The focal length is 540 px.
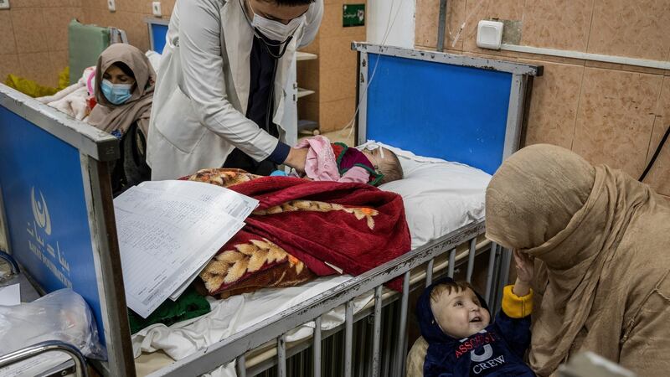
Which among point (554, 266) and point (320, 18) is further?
point (320, 18)

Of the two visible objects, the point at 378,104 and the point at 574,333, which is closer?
the point at 574,333

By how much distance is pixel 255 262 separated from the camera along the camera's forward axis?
53.6 inches

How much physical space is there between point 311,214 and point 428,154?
94 cm

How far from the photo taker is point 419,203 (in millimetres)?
1800

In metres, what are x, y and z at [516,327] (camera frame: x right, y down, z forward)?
(0.50, 0.39, 1.51)

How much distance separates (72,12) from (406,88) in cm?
424

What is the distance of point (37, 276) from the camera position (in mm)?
1357

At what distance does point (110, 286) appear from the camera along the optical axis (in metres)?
0.93

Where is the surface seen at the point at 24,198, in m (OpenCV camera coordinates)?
(-0.74, 0.02, 1.30)

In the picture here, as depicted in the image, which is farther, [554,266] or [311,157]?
[311,157]

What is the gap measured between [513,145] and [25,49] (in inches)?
186

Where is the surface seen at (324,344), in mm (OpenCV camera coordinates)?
(-35, 529, 1843)

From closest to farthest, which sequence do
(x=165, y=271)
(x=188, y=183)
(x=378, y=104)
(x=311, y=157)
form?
1. (x=165, y=271)
2. (x=188, y=183)
3. (x=311, y=157)
4. (x=378, y=104)

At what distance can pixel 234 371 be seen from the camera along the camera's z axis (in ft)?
3.88

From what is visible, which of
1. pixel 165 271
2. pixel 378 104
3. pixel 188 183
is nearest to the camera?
pixel 165 271

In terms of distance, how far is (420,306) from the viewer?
1642 mm

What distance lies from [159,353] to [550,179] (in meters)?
0.95

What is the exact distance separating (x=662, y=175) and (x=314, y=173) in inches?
44.3

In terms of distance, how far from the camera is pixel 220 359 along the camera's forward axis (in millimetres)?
1104

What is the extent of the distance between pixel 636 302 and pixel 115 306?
1.09 m

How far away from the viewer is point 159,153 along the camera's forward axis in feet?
7.13

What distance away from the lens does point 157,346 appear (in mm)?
1194
